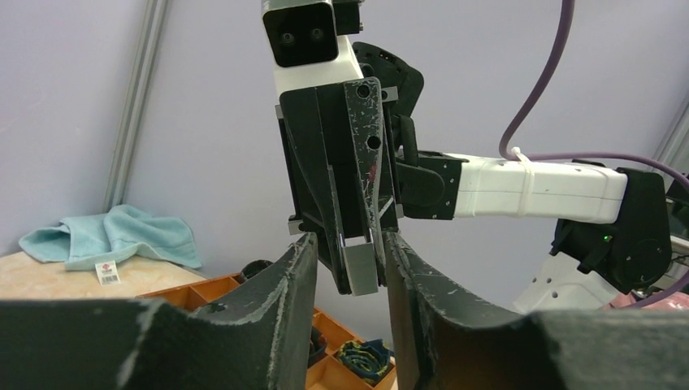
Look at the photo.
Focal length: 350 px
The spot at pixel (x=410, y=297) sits 8 centimetres from the camera.
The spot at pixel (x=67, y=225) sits 67 centimetres from the camera.
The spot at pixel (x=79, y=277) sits 59 centimetres from the camera.
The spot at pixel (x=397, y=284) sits 10 centimetres from the camera.
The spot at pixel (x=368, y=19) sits 67 centimetres from the camera.
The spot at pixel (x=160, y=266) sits 70 centimetres from the camera.
